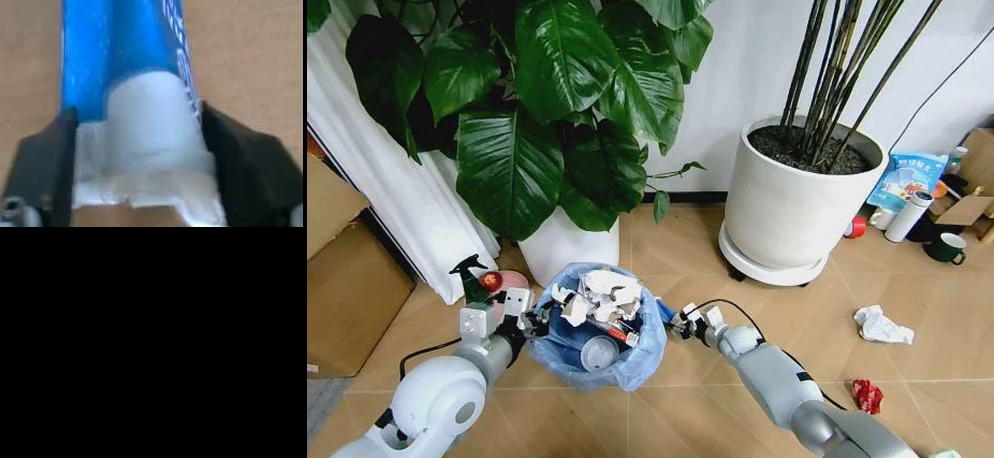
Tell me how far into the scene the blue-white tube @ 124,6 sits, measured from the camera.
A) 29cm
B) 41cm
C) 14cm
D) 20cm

C) 14cm

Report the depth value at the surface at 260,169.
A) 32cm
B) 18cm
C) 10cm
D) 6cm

C) 10cm

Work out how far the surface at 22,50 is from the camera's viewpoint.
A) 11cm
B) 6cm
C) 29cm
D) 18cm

D) 18cm

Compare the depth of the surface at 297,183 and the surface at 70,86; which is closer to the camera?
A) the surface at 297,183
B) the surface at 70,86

A) the surface at 297,183

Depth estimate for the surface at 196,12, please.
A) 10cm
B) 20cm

B) 20cm

